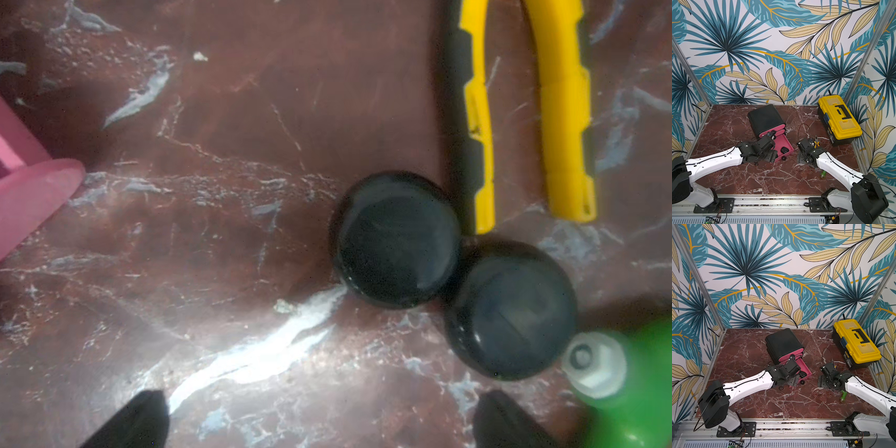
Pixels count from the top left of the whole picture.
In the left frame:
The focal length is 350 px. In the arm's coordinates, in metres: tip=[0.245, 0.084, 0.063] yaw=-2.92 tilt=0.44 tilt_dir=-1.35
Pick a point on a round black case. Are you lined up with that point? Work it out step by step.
Round black case: pixel (398, 236)
Going straight down, the gripper lands at: (319, 331)
Offset right in the image ≈ 0.027 m
Offset up in the image ≈ 0.040 m
Image right, in the arm's axes = (cos(yaw), sin(yaw)) = (cos(-2.92), sin(-2.92)) = (-0.976, -0.220)
Image up, in the arm's axes = (-sin(yaw), cos(yaw)) = (0.220, -0.976)
Move = offset right * image right + offset up * image up = 0.027 * (-0.976, -0.220) + 0.040 * (0.220, -0.976) = (-0.018, -0.045) m
Goal = tip + move = (0.245, 0.084) + (-0.018, -0.045) = (0.227, 0.039) m
Distance to move = sqrt((-0.018)^2 + (-0.045)^2) = 0.048 m
Lined up (within 0.02 m)? 0.048 >= 0.02, so no
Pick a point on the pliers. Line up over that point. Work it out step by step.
Pliers: pixel (552, 61)
Going straight down, the gripper lands at: (319, 331)
Offset right in the image ≈ 0.084 m
Offset up in the image ≈ 0.099 m
Image right, in the arm's axes = (cos(yaw), sin(yaw)) = (cos(-2.92), sin(-2.92)) = (-0.976, -0.220)
Image up, in the arm's axes = (-sin(yaw), cos(yaw)) = (0.220, -0.976)
Move = offset right * image right + offset up * image up = 0.084 * (-0.976, -0.220) + 0.099 * (0.220, -0.976) = (-0.060, -0.115) m
Goal = tip + move = (0.245, 0.084) + (-0.060, -0.115) = (0.185, -0.031) m
Distance to move = sqrt((-0.060)^2 + (-0.115)^2) = 0.130 m
Lined up before the move (within 0.02 m)? 0.130 >= 0.02, so no
